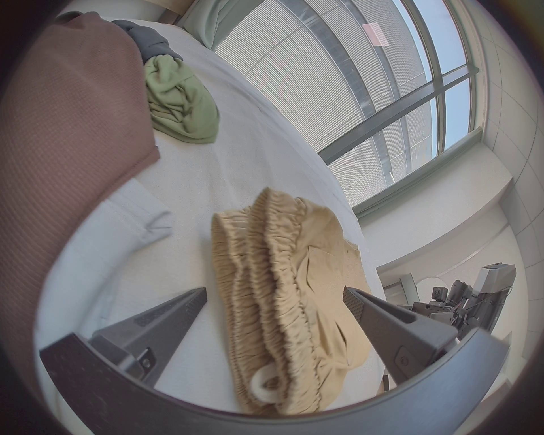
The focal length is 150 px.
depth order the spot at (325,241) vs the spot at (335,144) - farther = the spot at (335,144)
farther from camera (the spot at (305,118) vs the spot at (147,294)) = the spot at (305,118)
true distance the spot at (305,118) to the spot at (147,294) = 55.5 inches
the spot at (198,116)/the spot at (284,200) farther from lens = the spot at (198,116)
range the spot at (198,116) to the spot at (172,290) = 6.1 inches
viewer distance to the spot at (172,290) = 2.7 inches
